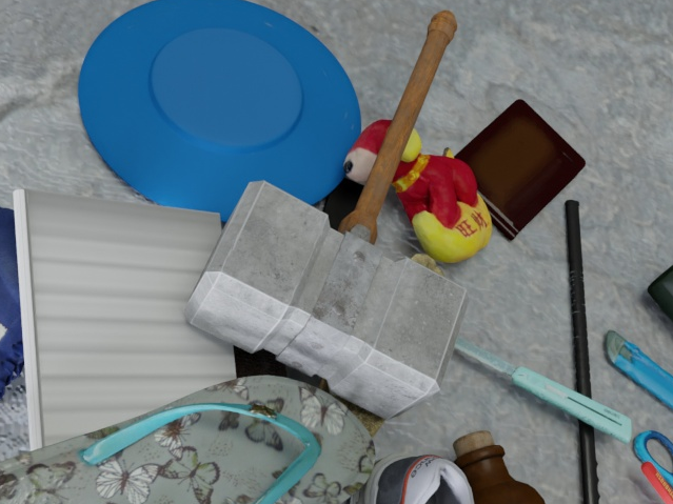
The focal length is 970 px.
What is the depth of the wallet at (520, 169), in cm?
84.6
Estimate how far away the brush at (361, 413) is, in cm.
71.3
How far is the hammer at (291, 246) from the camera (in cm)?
68.6
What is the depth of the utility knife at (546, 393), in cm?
75.3
